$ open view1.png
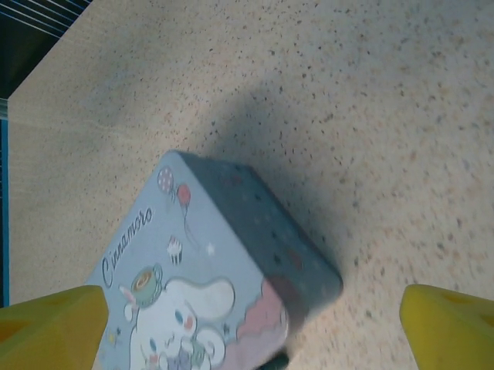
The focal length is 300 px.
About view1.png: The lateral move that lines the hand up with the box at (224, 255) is 14 mm left.
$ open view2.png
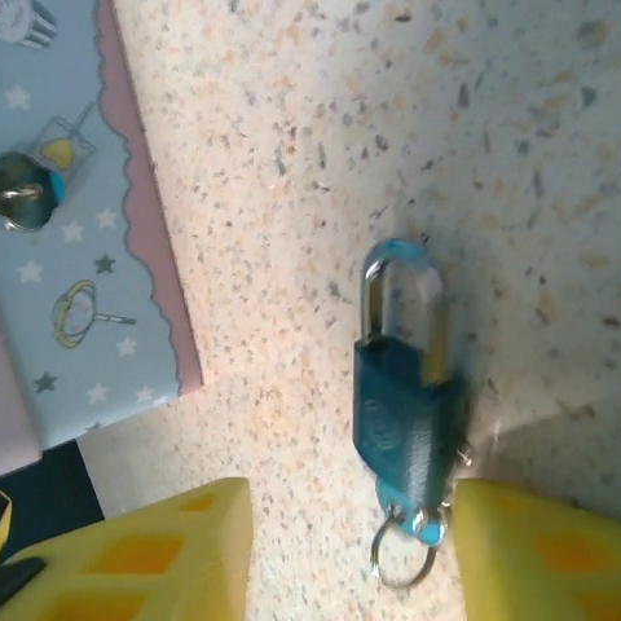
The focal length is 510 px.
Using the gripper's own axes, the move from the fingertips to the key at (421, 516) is 13 mm right, 4 mm down and 1 mm forward.
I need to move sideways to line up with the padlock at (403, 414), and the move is 9 mm right.
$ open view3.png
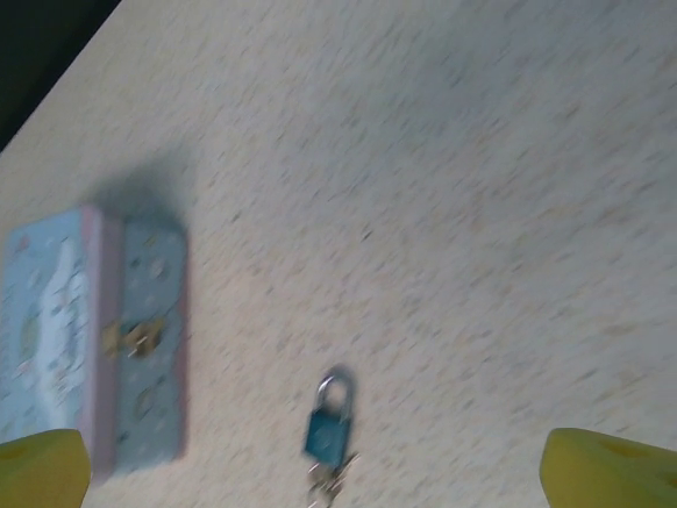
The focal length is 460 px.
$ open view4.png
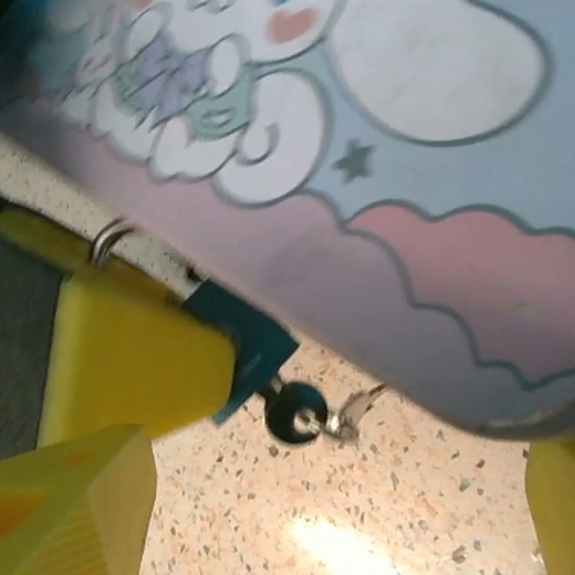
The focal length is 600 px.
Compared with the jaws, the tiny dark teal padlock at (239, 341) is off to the left.
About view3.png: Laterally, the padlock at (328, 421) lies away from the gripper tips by 10 mm right.
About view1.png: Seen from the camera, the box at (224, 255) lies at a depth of 157 mm.
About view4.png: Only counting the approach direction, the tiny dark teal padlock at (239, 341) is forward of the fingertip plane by 35 mm.
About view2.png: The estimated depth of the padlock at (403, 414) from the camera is 89 mm.
